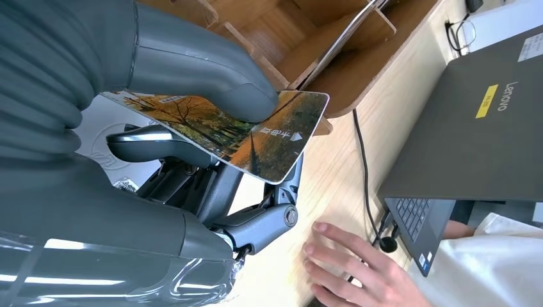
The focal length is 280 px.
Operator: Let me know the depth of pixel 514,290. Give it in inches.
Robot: ~25.3 in
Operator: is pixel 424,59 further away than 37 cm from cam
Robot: yes
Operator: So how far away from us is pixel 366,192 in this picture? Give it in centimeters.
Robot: ~42.1 cm
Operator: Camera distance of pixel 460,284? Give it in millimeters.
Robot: ~734 mm
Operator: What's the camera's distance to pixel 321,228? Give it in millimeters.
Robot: ~336 mm
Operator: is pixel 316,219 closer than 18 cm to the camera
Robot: no
